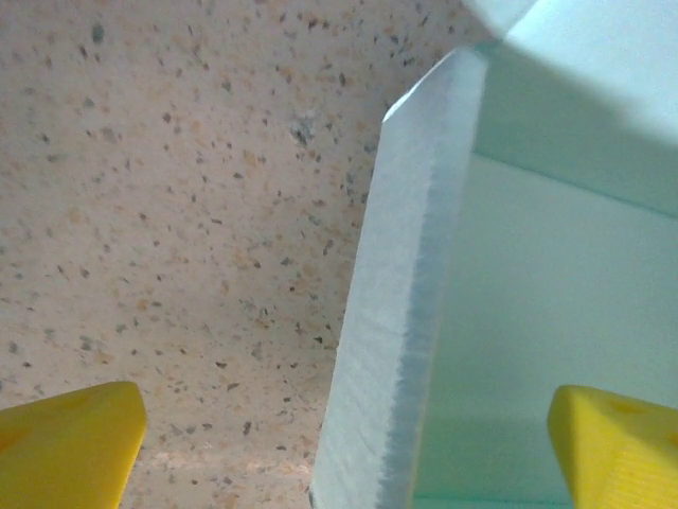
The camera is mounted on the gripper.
Now find how far the spot at <362, 230> is from the spot at <183, 440>.
A: 4.1 centimetres
B: 5.9 centimetres
C: 8.5 centimetres
=> C
Which is nearer to us in this shot, the spot at <32, 118> or the spot at <556, 440>?
A: the spot at <32, 118>
B: the spot at <556, 440>
=> B
The spot at <183, 440> — depth?
A: 21.1 centimetres
B: 12.6 centimetres
=> B
